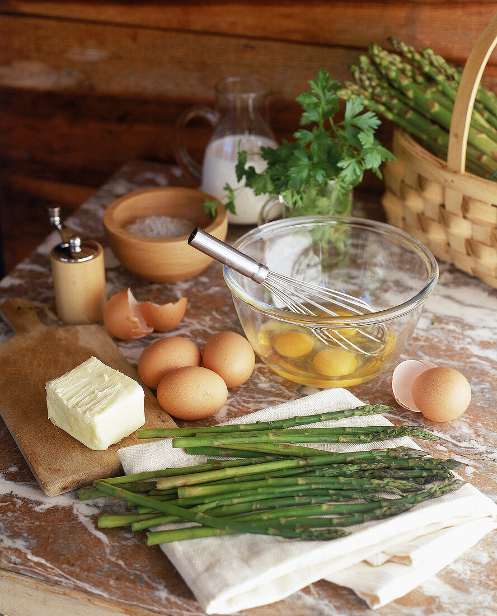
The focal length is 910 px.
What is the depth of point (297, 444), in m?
0.690
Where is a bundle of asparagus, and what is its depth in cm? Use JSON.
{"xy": [280, 481], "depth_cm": 64.6}
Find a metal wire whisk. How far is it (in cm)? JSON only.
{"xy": [295, 292], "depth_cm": 79.8}
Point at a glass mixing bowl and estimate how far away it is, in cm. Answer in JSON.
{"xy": [343, 271], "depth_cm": 88.8}
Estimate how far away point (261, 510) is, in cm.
63.8
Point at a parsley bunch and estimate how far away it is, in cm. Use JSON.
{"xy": [318, 151], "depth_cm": 81.9}
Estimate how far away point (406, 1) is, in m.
0.935
